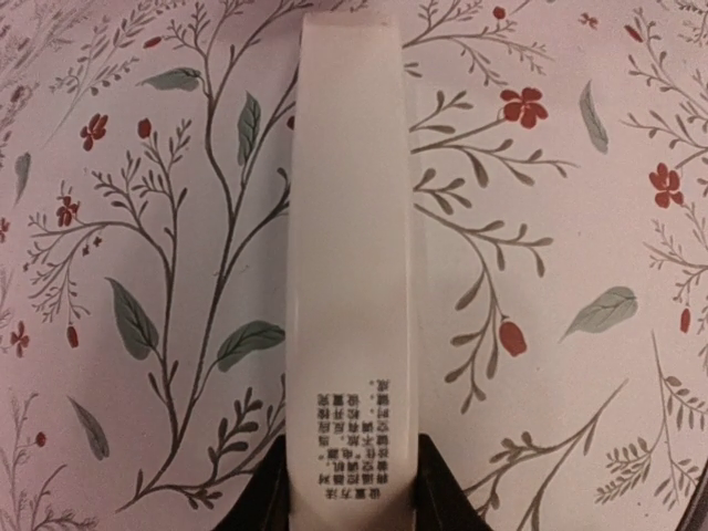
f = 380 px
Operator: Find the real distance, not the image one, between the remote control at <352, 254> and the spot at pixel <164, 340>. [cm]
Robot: 7.0cm
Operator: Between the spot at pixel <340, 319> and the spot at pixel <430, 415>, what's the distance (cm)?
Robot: 4.4cm
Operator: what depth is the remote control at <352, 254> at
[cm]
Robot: 8.1cm
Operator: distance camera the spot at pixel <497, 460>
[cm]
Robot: 9.3cm
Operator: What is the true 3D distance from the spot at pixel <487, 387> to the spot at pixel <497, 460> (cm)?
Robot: 2.3cm
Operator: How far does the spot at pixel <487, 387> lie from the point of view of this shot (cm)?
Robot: 9.8cm
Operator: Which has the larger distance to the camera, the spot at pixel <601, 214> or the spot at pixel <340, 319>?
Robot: the spot at pixel <601, 214>
